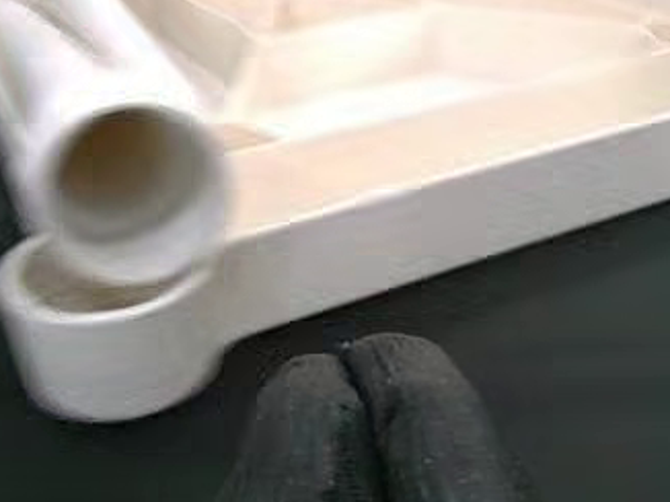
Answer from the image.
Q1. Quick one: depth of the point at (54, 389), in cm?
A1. approx. 19.8 cm

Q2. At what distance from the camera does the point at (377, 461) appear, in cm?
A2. approx. 7.3 cm

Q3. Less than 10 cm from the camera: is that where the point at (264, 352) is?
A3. no

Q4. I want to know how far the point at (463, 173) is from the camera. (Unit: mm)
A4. approx. 242 mm

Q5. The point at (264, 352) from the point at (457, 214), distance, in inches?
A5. approx. 2.9 in

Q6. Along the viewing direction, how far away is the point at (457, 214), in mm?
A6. approx. 249 mm

